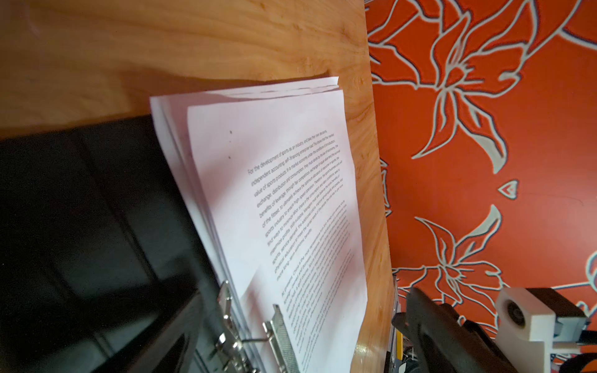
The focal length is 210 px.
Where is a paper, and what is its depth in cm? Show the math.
Position in the image: (274, 166)
Endpoints: (265, 99), (292, 344)
Size in the image = √((292 - 265)² + (344 - 99)²) = 246 px
Physical size ≈ 16.6 cm
Distance from the camera = focal length · physical size / size in the image = 210 · 16.6 / 246 = 14.2 cm
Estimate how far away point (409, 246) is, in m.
0.62
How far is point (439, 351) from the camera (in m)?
0.08
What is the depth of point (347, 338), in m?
0.26
